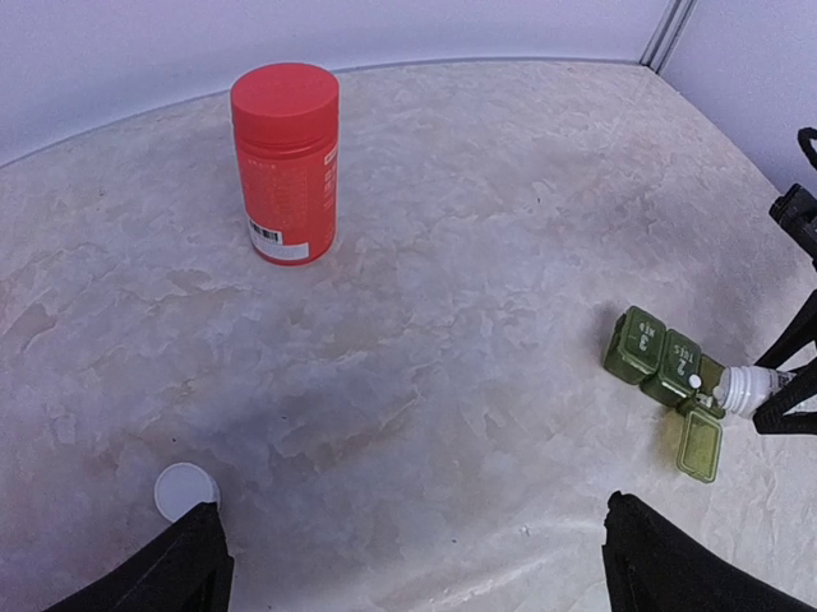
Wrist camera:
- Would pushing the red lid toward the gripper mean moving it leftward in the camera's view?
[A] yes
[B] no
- [B]
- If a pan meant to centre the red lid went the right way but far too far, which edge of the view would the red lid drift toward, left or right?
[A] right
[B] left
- [A]
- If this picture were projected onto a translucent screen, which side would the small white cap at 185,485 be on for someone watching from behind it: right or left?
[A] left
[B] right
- [B]
